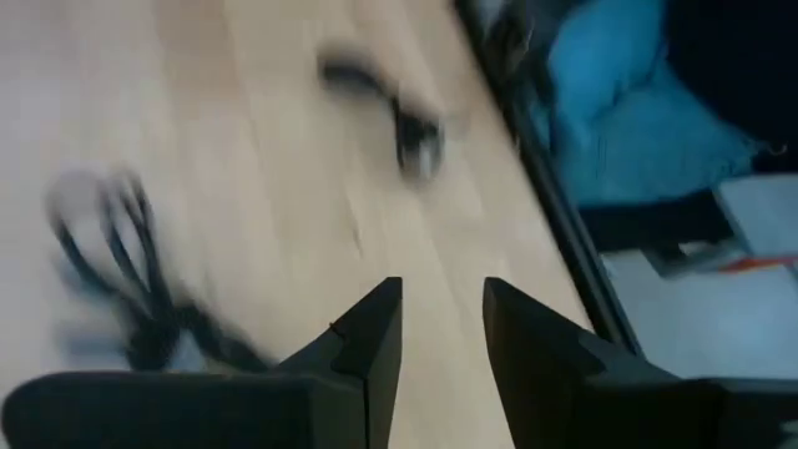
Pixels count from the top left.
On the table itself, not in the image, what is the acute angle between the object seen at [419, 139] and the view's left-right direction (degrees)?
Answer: 53
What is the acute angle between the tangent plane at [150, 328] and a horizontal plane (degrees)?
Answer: 6
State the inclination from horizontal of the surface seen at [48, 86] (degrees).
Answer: 0
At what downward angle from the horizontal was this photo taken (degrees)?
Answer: 62
